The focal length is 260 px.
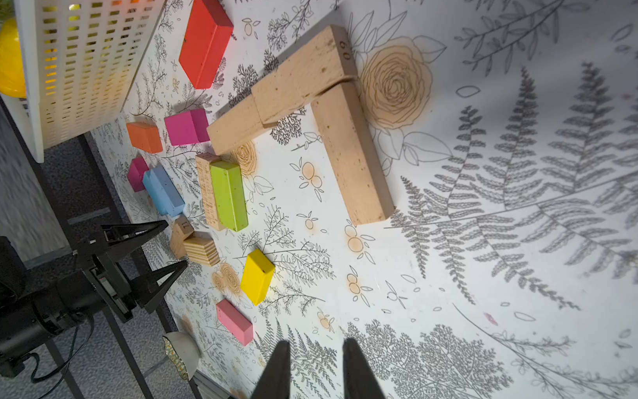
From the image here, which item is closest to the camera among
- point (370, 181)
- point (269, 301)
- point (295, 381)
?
point (370, 181)

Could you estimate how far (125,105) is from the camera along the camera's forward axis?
370 mm

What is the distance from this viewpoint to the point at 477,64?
0.118 m

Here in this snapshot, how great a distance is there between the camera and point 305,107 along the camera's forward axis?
18.2 centimetres

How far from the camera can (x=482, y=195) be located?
132 millimetres

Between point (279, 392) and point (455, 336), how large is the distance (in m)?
0.139

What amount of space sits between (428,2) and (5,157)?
721mm

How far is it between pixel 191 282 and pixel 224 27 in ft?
1.233

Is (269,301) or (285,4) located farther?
(269,301)

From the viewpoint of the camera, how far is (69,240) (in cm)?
52.2

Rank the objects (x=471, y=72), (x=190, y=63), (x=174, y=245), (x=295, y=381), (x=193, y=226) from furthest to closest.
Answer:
(x=174, y=245) > (x=193, y=226) > (x=295, y=381) > (x=190, y=63) > (x=471, y=72)

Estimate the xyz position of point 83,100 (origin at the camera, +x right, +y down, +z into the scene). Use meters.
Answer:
(-0.246, -0.096, 0.270)

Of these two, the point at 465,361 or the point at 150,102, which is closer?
the point at 465,361

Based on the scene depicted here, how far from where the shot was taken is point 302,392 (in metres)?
0.315

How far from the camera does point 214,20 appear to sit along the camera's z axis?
7.40 inches

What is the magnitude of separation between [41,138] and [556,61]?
424mm

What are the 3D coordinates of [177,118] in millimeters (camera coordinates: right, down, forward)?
(-142, -75, 262)

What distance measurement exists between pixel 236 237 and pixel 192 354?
37.5 centimetres

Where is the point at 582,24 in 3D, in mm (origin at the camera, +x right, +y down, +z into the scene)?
(94, -58, 97)

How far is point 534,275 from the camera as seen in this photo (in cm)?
12.9

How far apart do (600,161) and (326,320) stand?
0.680 feet

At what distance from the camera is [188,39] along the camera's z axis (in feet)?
0.694

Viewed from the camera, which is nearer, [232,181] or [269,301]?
[232,181]
